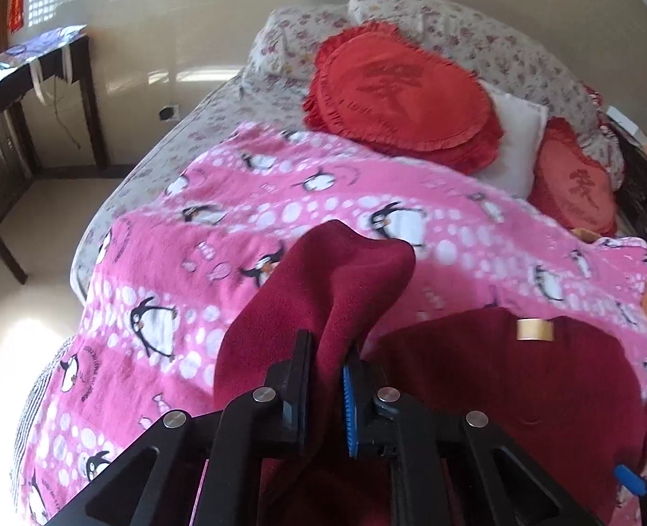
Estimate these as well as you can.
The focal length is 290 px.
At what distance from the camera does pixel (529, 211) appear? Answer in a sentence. Looking through the camera, pixel (529, 211) is about 31.9 cm away.
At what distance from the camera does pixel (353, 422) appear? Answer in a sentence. Looking through the camera, pixel (353, 422) is about 7.0 cm away.
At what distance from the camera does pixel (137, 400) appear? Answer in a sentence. Looking through the camera, pixel (137, 400) is about 16.6 cm away.
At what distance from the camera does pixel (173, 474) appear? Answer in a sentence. Looking through the camera, pixel (173, 474) is about 4.6 cm away.
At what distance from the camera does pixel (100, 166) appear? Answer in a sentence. Looking through the camera, pixel (100, 166) is about 119.1 cm away.
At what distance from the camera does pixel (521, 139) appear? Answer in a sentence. Looking through the camera, pixel (521, 139) is about 54.6 cm away.
